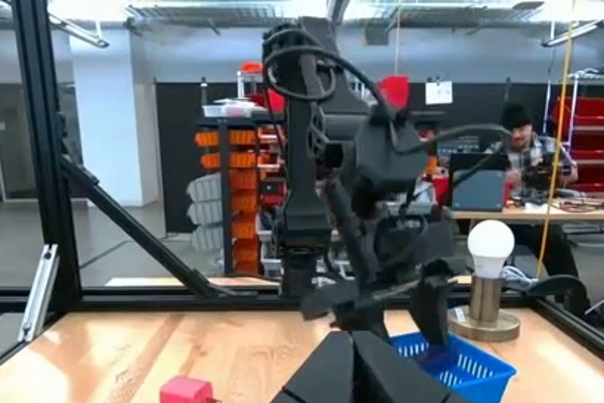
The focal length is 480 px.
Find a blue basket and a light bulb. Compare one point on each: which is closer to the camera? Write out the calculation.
Blue basket: pixel (455, 368), depth ≈ 48.5 cm
Light bulb: pixel (488, 242), depth ≈ 61.4 cm
Comparison: 48.5 < 61.4
Answer: blue basket
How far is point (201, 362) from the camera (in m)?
0.562
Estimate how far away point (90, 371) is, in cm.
54.4
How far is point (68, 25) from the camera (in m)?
4.381
